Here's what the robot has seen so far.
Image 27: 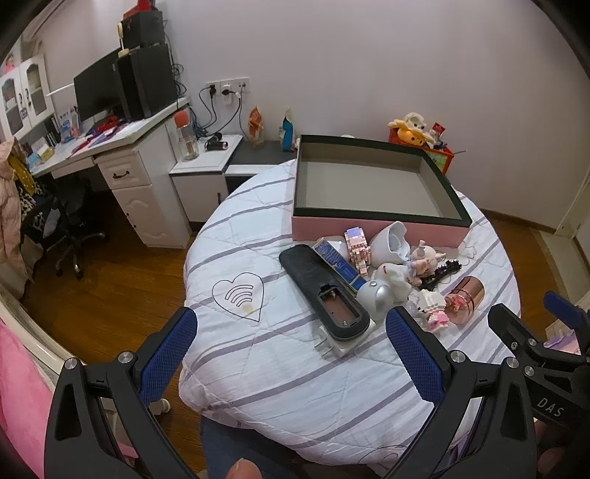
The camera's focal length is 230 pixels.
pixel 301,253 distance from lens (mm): 295
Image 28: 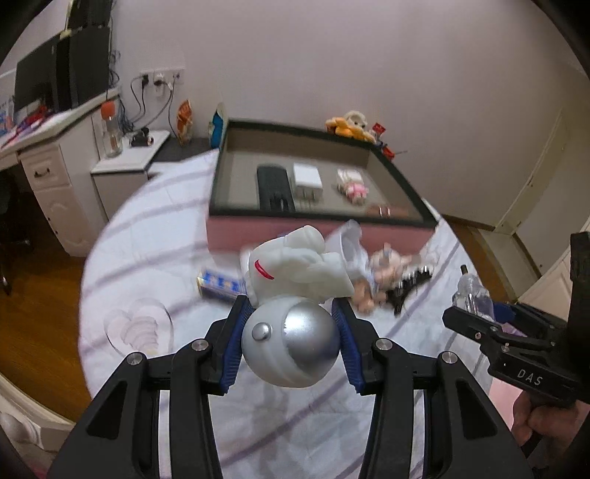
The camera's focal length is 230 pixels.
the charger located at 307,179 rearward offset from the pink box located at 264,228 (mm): 96
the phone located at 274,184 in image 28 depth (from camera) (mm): 302
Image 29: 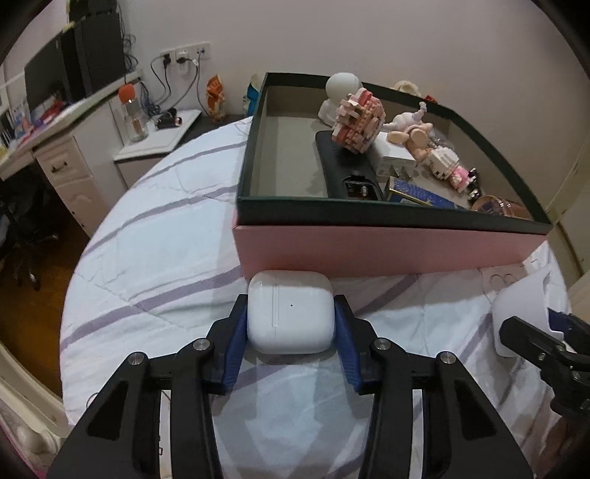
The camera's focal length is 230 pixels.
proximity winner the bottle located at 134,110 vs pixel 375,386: pixel 375,386
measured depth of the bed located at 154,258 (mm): 125
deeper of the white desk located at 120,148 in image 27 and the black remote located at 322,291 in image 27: white desk
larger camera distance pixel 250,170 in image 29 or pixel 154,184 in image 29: pixel 154,184 in image 29
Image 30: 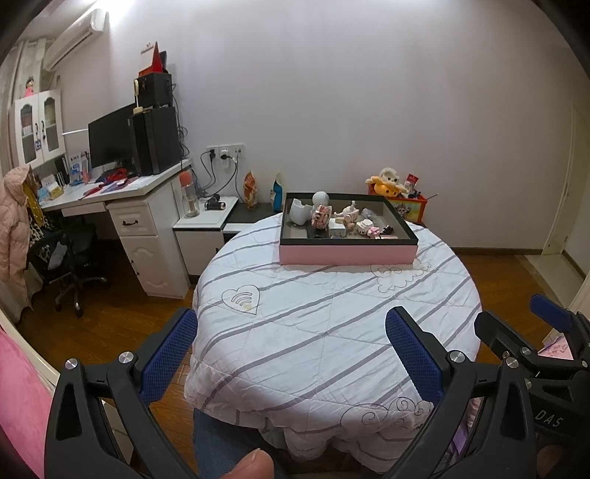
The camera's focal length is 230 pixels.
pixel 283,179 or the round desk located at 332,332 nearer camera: round desk located at 332,332
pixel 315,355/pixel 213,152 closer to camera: pixel 315,355
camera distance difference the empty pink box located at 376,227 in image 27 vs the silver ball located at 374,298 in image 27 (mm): 72
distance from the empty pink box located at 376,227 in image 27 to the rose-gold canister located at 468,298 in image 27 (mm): 159
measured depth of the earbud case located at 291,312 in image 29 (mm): 100
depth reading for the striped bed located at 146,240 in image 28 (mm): 208
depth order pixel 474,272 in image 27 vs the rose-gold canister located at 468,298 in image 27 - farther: pixel 474,272 in image 27
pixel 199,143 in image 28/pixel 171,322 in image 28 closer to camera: pixel 171,322 in image 28
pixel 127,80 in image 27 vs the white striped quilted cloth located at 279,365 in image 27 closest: white striped quilted cloth located at 279,365 in image 27
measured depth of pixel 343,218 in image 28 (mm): 225
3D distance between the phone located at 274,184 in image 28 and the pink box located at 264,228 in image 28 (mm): 109
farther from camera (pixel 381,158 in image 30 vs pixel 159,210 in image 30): pixel 381,158 in image 30
